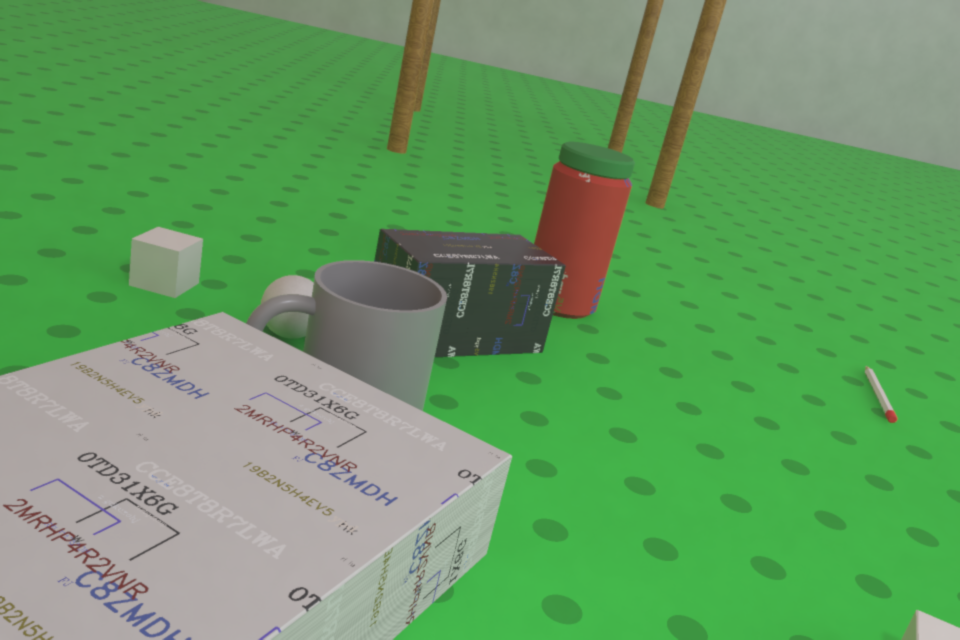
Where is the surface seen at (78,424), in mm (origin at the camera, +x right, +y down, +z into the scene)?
(-160, 42, 343)

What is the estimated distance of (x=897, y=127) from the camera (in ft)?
8.890

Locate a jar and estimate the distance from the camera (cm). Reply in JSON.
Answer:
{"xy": [584, 221], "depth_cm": 70.1}

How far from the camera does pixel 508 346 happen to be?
63.8 cm

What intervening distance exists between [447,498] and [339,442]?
2.20 inches

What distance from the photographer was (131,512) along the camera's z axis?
302 millimetres

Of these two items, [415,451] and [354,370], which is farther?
[354,370]

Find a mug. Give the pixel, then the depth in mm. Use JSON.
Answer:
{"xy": [369, 331], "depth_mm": 466}

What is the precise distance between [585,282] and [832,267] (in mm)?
552

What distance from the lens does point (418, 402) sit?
50.6 centimetres

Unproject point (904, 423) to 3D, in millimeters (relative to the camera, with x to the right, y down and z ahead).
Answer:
(337, 82, 684)

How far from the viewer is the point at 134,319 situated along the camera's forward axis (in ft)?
1.853

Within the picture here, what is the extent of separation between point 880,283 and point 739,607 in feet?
2.647

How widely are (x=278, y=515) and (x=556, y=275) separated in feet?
1.166

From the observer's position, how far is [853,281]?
1.082 m

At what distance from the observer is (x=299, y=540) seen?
0.307 meters

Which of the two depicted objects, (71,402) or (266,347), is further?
(266,347)

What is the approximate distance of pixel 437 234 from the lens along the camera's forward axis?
0.633 meters

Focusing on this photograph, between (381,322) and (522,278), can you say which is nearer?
(381,322)
